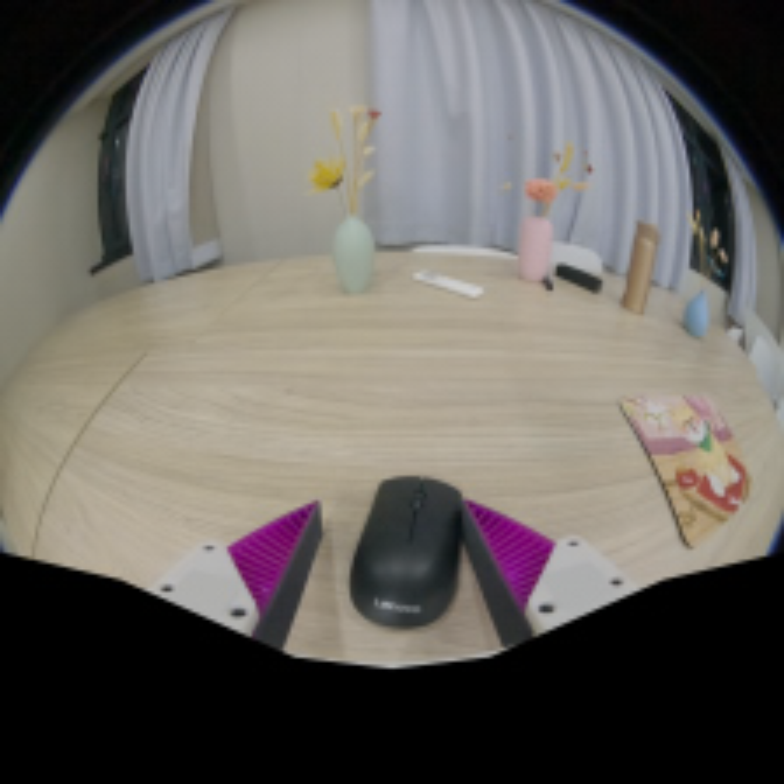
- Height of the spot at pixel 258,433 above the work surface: 0 millimetres
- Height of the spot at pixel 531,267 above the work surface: 35 millimetres
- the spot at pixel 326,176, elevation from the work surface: 211 millimetres
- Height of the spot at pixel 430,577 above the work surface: 46 millimetres
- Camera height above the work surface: 191 millimetres
